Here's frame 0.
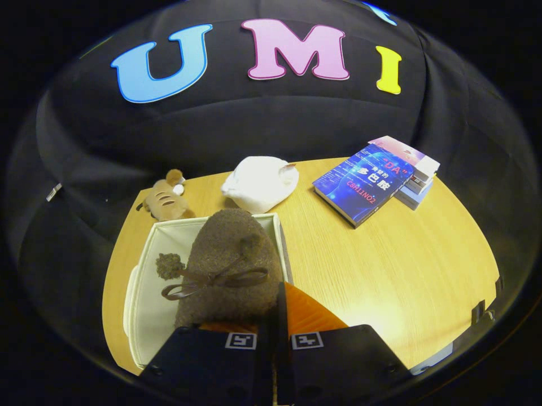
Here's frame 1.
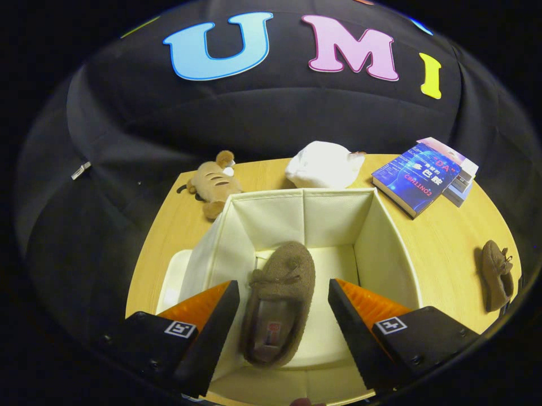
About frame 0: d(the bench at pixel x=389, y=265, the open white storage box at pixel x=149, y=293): 438 mm
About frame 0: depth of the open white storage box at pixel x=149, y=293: 179 mm
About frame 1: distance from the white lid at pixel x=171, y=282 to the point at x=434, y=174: 693 mm
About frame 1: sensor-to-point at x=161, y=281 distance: 311 mm
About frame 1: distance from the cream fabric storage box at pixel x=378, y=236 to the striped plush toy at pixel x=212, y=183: 403 mm
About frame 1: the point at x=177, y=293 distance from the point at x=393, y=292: 357 mm
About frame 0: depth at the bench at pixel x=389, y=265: 313 mm
